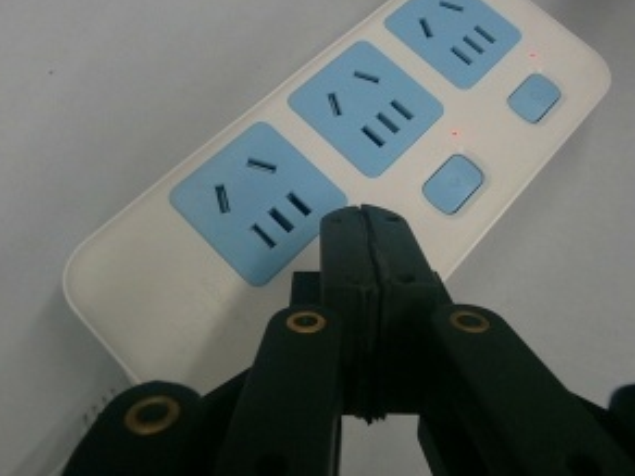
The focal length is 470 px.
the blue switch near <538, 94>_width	10 millimetres
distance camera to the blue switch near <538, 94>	143 millimetres
